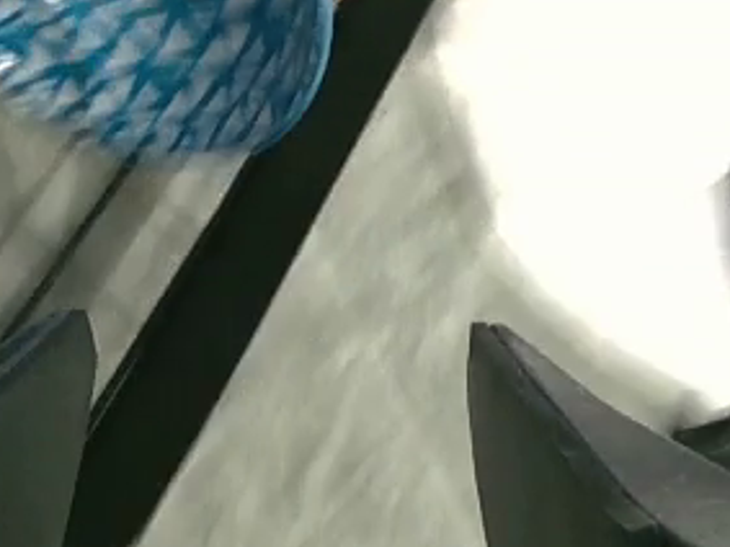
* **which nearer the spot at (81, 233) or the spot at (444, 460):** the spot at (81, 233)
* **viewer distance to the spot at (130, 463):** 25 centimetres
* **measured depth of the spot at (542, 6):** 46 centimetres
* **camera-to-spot at (512, 377) distance:** 12 centimetres
* **the spot at (39, 519) z-depth:** 12 centimetres
